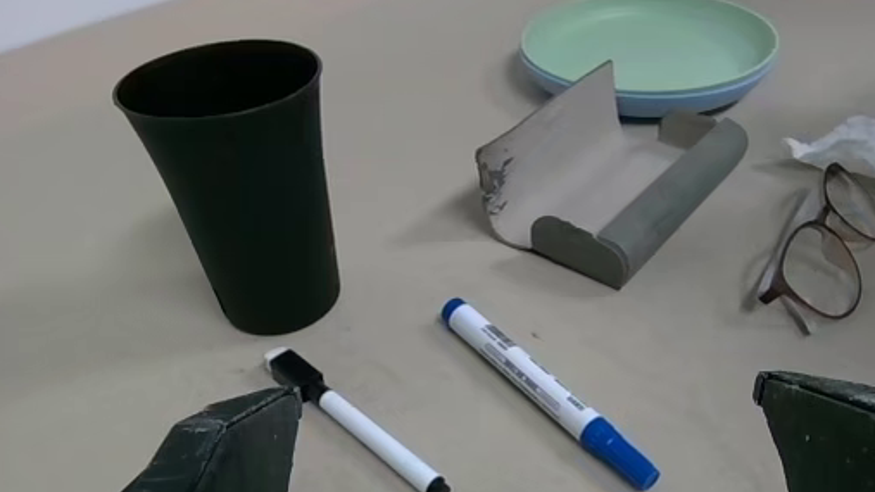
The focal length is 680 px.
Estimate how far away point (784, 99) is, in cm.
47.6
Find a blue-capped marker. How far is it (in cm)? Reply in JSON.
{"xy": [582, 420], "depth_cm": 26.1}
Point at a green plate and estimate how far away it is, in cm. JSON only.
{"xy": [670, 44], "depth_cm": 54.6}
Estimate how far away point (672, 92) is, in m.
0.45
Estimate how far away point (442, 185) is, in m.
0.41
